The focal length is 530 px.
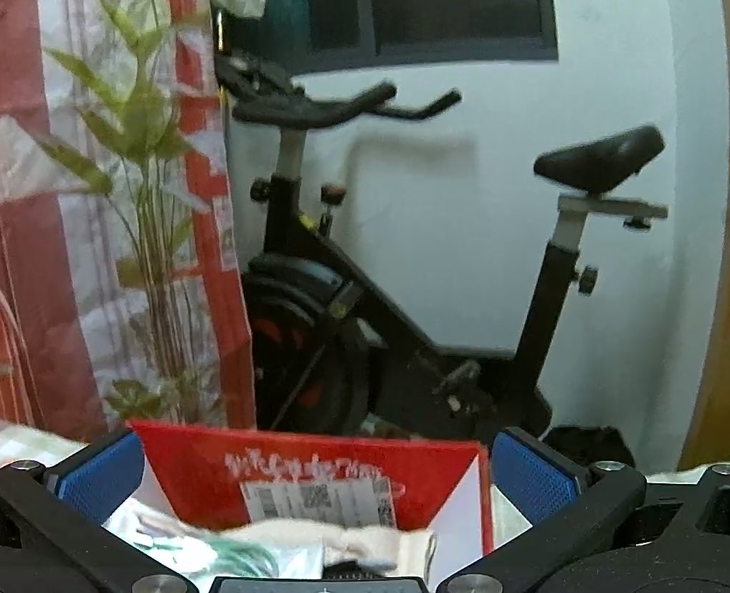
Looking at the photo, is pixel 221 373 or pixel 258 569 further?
pixel 221 373

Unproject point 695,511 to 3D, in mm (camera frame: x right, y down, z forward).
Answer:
(53, 33, 68)

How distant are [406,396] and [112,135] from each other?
2.651 feet

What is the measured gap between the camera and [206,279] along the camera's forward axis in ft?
3.302

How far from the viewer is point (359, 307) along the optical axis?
44.76 inches

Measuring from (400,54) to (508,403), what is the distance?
915 millimetres

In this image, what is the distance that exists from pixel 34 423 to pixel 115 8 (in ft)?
2.241

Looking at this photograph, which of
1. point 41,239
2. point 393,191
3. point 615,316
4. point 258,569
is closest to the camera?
point 258,569

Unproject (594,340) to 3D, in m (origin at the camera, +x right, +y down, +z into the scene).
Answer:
(0.556, 0.103, 1.207)

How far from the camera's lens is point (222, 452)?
42.7 centimetres

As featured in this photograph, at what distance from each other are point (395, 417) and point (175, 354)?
1.759ft

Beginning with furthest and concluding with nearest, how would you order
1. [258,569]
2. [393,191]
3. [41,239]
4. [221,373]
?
[393,191]
[221,373]
[41,239]
[258,569]

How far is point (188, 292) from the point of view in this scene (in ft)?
3.176

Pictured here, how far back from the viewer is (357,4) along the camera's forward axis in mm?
1336

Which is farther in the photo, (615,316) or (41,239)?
(615,316)

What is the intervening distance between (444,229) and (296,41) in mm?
752

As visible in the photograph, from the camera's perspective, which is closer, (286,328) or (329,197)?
(329,197)

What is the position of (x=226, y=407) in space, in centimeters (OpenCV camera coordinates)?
(-29.1, 23.6, 109.5)

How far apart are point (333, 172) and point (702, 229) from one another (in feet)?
2.989

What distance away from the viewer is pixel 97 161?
74.8 cm

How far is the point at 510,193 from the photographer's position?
1.201m

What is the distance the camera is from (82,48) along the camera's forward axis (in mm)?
682

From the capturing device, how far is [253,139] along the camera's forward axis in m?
1.239
